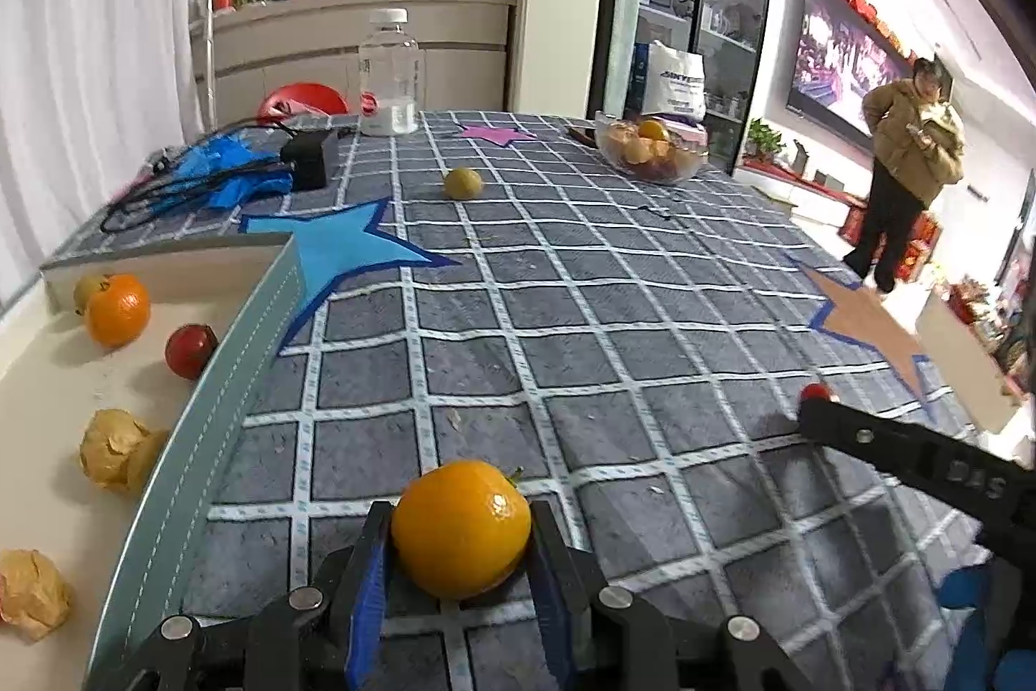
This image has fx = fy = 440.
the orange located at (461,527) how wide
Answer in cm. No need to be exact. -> 3
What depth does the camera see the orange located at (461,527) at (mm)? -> 96
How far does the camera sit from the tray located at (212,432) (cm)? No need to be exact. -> 13
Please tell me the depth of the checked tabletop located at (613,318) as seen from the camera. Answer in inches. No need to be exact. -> 8
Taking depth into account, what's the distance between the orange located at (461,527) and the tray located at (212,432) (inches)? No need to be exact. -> 3
